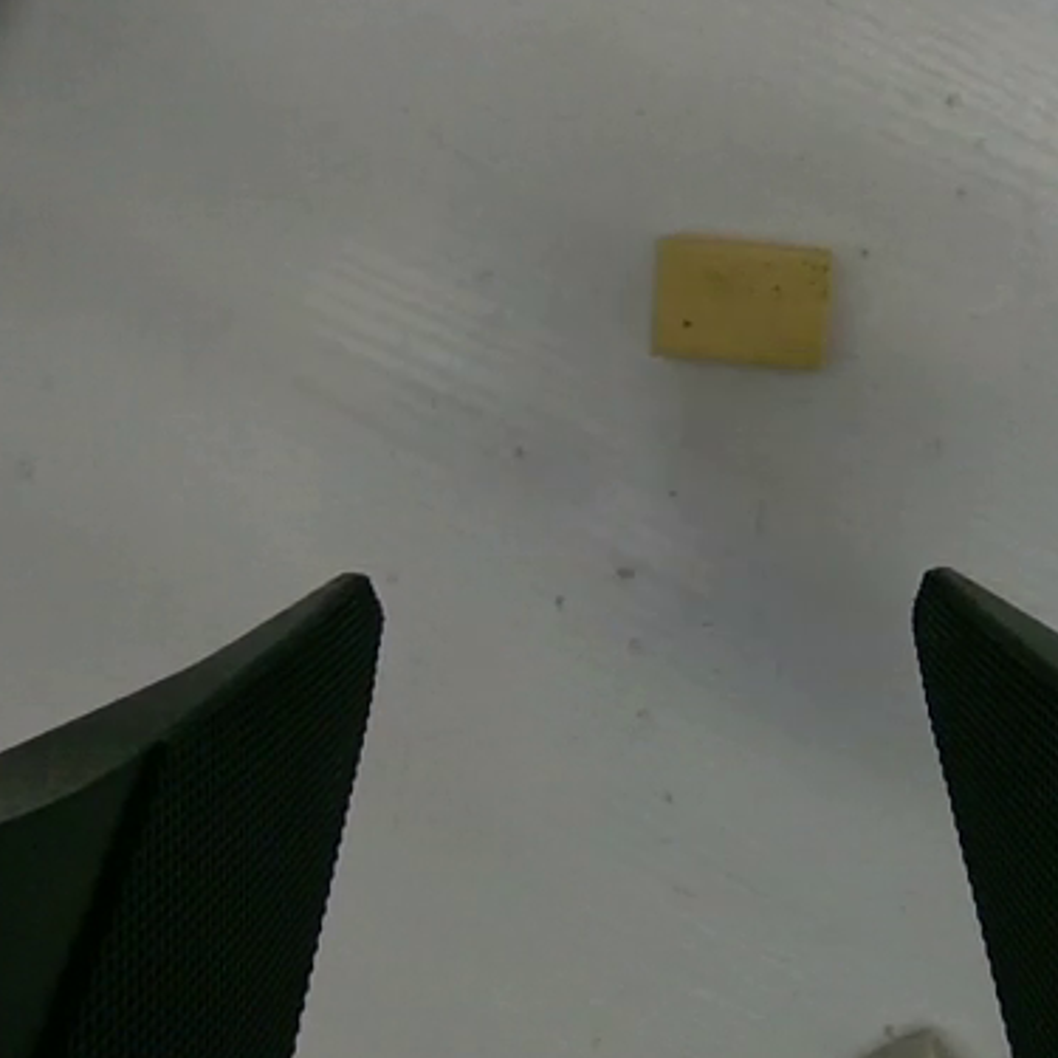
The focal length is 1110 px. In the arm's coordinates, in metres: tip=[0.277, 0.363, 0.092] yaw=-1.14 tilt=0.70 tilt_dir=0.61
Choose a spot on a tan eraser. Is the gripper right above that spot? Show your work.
Tan eraser: at (746, 297)
Spot straight below the gripper: (709, 454)
Error right in the image ≈ 0.007 m
Error up in the image ≈ 0.033 m
Image right, in the arm's axes = (cos(yaw), sin(yaw)) = (cos(-1.14), sin(-1.14)) = (0.418, -0.909)
Image up, in the arm's axes = (-sin(yaw), cos(yaw)) = (0.909, 0.418)
Move = error right * image right + error up * image up = 0.007 * (0.418, -0.909) + 0.033 * (0.909, 0.418) = (0.033, 0.007) m
Target = tip + move = (0.277, 0.363) + (0.033, 0.007) = (0.310, 0.370) m
Length of the move = sqrt(0.033^2 + 0.007^2) = 0.034 m
Lined up (within 0.02 m)? 0.034 >= 0.02, so no
